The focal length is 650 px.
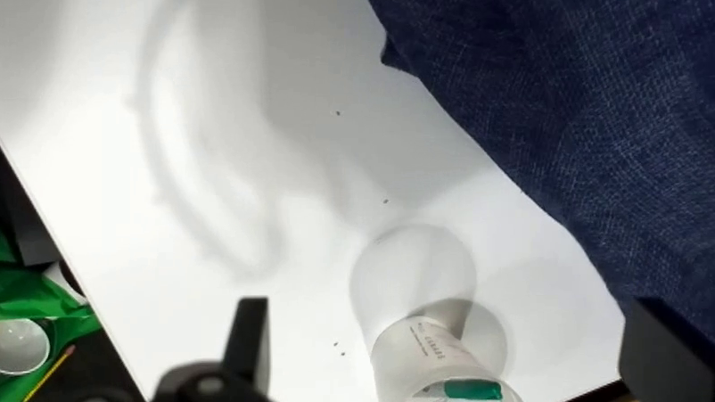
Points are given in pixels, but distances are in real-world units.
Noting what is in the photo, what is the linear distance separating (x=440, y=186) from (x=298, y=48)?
0.139 metres

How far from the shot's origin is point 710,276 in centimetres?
48.2

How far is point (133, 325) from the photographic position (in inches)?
17.66

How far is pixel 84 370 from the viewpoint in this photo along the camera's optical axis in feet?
4.180

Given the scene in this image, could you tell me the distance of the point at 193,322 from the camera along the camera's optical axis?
1.500ft

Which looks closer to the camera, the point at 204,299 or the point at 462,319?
the point at 204,299

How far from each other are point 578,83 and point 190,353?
1.041 feet

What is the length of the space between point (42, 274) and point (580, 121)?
106.3 cm

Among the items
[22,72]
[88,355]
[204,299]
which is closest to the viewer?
[22,72]

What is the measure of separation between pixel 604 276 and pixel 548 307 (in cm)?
4.8

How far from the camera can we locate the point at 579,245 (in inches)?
19.82

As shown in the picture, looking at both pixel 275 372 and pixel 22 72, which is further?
pixel 275 372

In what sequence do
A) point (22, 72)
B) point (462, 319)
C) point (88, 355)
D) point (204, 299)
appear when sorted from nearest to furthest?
point (22, 72) < point (204, 299) < point (462, 319) < point (88, 355)

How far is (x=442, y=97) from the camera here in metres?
0.436

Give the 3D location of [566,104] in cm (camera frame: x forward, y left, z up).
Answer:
(42.2, -13.0, 5.9)

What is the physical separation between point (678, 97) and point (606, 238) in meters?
0.098

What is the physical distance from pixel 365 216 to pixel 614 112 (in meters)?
0.173

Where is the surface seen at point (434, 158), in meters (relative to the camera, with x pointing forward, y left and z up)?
(0.468, -0.054, 0.030)

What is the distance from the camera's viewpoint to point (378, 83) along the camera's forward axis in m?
0.448

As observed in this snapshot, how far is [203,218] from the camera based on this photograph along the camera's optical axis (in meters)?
0.445

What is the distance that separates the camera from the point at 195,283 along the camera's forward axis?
1.484ft

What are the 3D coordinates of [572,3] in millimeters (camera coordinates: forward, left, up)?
(400, -125, 115)
